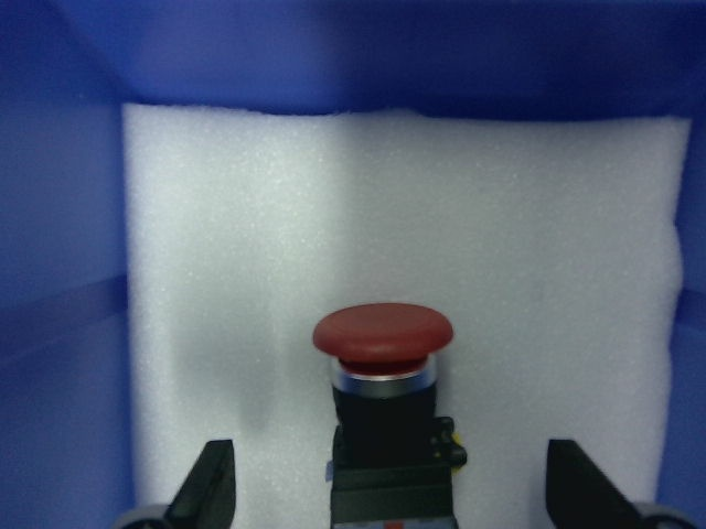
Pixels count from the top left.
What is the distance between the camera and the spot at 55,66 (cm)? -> 12.3
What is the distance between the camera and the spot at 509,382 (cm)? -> 16.5
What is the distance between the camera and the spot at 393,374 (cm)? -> 13.2
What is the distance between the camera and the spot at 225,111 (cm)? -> 15.6
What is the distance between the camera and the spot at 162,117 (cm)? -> 15.6
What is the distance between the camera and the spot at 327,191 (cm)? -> 15.9
